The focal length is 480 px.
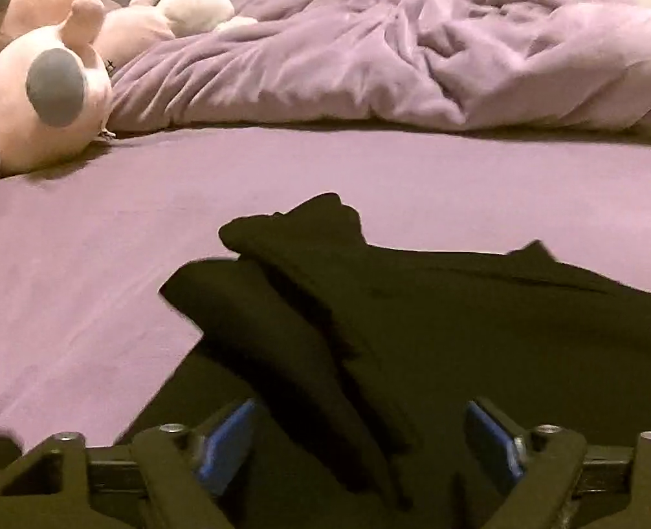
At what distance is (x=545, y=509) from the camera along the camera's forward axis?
6.0 centimetres

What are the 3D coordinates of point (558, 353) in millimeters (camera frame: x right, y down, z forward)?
(117, 44, 220)

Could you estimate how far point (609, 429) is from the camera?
16.2 centimetres

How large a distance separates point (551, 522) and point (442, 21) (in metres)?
0.692

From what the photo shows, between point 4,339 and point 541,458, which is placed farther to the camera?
point 4,339

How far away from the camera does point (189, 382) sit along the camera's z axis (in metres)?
0.193

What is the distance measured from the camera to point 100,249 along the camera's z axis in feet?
1.312

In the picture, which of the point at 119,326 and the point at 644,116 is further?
the point at 644,116

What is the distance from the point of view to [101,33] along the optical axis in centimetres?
72.7

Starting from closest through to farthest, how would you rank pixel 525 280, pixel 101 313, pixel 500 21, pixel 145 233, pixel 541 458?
pixel 541 458
pixel 525 280
pixel 101 313
pixel 145 233
pixel 500 21

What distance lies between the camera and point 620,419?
167 mm

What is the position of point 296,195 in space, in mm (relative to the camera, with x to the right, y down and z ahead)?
(-28, -64, 449)

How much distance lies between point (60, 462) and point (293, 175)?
1.433 ft

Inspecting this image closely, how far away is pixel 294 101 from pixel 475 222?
1.194ft

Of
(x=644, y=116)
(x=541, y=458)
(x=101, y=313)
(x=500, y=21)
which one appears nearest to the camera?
(x=541, y=458)

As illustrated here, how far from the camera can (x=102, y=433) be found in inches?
8.62

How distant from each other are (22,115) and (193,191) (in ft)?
1.168

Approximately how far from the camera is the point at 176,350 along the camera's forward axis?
27.2 cm

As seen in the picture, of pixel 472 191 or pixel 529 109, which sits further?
pixel 529 109

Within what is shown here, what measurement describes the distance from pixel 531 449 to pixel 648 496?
3.0 cm

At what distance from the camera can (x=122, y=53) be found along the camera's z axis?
75.0 centimetres

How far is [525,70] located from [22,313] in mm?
573

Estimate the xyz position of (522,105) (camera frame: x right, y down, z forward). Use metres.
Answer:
(0.237, -0.198, 0.533)
